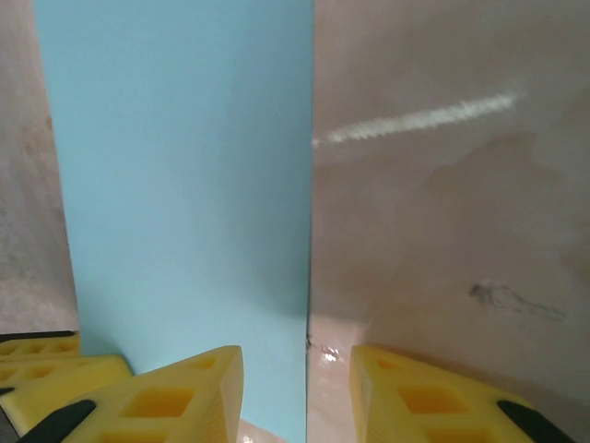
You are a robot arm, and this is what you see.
> For the log: distance between the spot at (134, 69) and the spot at (405, 220)? I need it in mm.
93mm
> Which is farther away in this picture, the spot at (133, 257) or the spot at (405, 220)?
The spot at (133, 257)
> Order the spot at (218, 387) and the spot at (134, 69) by distance to the camera: which is closest?
The spot at (218, 387)
> Find the distance between the spot at (348, 122) and the spot at (103, 414). I need it in mm.
71mm
